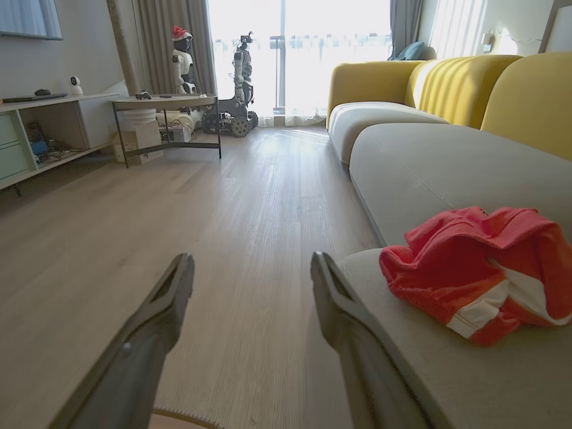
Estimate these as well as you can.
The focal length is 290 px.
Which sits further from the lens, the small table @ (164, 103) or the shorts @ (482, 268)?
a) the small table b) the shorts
a
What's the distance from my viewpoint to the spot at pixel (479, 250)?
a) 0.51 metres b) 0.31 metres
b
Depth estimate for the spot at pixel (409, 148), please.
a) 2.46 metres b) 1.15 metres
b
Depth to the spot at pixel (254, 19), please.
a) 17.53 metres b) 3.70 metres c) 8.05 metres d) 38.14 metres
b
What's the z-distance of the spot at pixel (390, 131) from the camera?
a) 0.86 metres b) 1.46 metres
b
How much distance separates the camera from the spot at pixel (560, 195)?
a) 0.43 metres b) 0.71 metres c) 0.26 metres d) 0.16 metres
b
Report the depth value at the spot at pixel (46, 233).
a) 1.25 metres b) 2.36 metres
a
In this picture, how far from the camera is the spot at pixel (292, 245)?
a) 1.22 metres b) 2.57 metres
a
